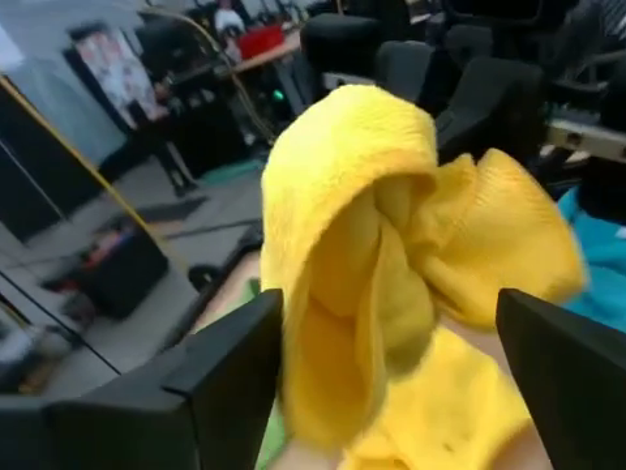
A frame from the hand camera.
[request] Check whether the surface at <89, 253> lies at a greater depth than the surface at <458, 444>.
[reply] Yes.
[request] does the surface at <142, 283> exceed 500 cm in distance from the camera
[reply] No.
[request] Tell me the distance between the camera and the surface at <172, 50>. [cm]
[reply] 435.3
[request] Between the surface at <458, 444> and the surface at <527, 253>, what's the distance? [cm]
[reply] 26.9
